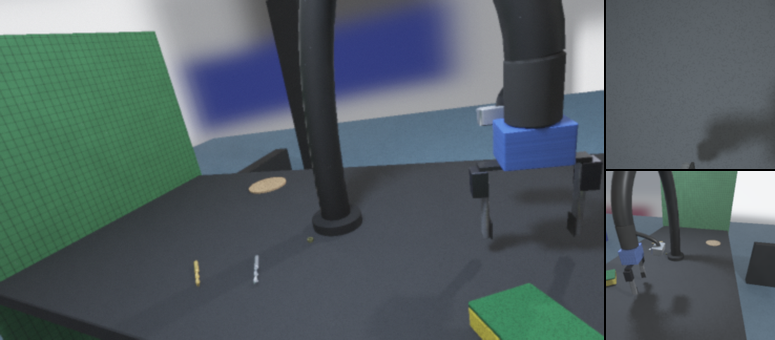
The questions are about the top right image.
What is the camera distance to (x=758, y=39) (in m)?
0.139

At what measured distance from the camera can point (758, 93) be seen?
0.464ft

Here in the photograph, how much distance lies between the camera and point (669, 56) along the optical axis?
15.7 centimetres

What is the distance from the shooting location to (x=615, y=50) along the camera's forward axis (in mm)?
171

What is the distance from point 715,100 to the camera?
0.493 ft

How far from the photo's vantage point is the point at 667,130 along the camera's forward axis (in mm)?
163

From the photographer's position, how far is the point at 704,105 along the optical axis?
0.501 ft

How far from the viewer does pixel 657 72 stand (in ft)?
0.528

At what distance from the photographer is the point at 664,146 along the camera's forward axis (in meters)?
0.165
